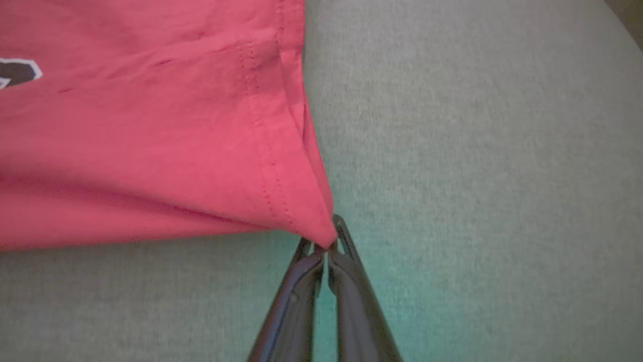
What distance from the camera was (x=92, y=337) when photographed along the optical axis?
4.35 inches

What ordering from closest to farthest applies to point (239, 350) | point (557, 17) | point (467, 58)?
point (239, 350)
point (467, 58)
point (557, 17)

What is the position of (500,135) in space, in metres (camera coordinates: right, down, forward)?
(0.114, -0.042, 0.156)

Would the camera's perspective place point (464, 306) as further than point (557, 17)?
No

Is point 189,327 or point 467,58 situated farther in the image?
point 467,58

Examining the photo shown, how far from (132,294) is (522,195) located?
8.52 inches

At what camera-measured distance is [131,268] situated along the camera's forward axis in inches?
4.61

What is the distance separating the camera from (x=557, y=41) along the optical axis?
0.198m

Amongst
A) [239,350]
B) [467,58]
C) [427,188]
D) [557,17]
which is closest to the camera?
[239,350]

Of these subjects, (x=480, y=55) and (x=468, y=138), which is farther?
(x=480, y=55)

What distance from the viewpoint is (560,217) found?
143 millimetres

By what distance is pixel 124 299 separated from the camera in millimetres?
114

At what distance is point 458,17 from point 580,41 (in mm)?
121

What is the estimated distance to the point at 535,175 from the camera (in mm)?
150

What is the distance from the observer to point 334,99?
0.150 meters

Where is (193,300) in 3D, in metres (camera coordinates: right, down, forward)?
(-0.061, 0.047, 0.117)

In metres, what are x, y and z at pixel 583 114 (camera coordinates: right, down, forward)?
(0.191, -0.063, 0.171)

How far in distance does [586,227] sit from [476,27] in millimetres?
164

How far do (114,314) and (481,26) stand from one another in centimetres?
30.6

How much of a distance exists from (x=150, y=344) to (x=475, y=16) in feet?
1.013

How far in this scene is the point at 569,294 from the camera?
13.1 centimetres

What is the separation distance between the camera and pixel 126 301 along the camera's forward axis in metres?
0.114

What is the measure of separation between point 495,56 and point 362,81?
111 millimetres
